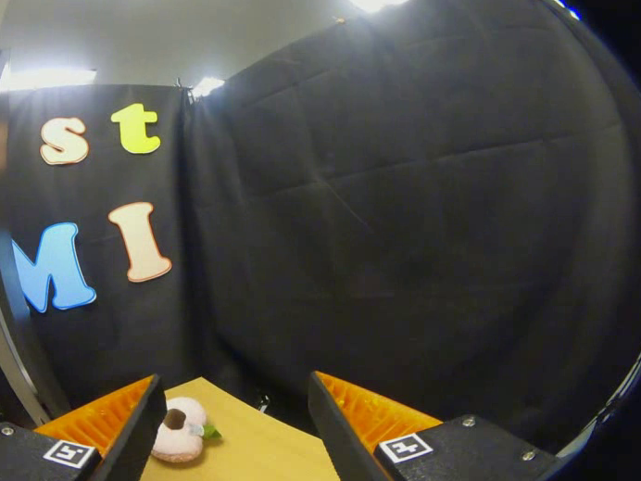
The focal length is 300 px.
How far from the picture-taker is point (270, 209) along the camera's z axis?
881 mm

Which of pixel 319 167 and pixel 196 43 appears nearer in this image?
pixel 319 167

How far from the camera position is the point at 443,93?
0.62 meters

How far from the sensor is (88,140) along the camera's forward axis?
737mm

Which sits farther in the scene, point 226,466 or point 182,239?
point 182,239

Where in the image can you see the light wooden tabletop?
[241,480]

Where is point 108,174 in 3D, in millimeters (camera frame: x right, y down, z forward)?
(-686, -263, 778)

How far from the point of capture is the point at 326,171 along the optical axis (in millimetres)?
790

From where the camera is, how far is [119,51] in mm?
924

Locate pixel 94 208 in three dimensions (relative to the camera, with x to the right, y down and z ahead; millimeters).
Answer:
(-690, -120, 721)

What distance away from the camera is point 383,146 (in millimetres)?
715

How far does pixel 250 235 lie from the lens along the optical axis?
913 mm

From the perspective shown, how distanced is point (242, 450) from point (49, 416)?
38.8 centimetres

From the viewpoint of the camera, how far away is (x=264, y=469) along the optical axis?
0.39 m

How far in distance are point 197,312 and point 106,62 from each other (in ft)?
4.68

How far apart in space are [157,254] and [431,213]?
826 millimetres

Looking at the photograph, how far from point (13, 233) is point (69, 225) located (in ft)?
0.62

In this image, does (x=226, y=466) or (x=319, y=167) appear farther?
(x=319, y=167)
